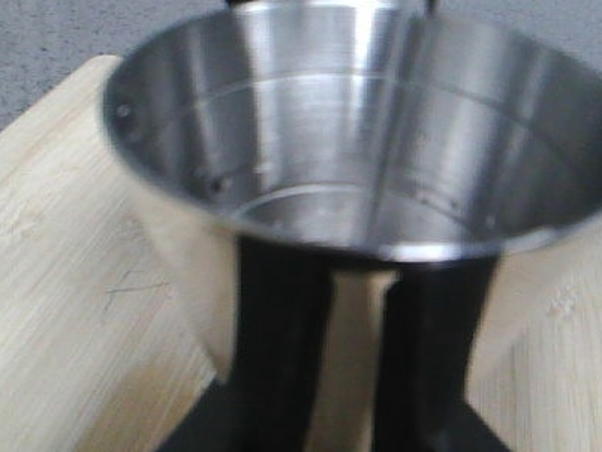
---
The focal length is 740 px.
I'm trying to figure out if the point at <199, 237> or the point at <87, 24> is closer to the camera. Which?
The point at <199, 237> is closer.

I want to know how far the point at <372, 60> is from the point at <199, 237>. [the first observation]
I get 4 centimetres.

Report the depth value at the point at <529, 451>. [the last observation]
Somewhere near 18 centimetres.

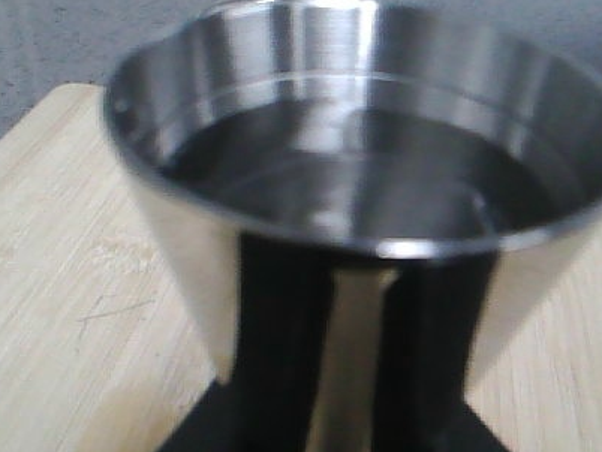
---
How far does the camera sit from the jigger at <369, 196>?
Maybe 9 centimetres.

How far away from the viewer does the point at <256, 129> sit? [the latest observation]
I'd estimate 8 centimetres.

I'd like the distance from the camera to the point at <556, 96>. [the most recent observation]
Approximately 7 centimetres.

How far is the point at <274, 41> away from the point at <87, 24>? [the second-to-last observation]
Close to 32 centimetres.

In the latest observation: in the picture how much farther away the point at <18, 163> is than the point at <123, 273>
Around 4 centimetres deeper.

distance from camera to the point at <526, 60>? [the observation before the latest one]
7 centimetres from the camera.

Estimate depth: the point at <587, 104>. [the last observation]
I'd say 7 centimetres.

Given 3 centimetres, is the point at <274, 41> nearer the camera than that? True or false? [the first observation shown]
false

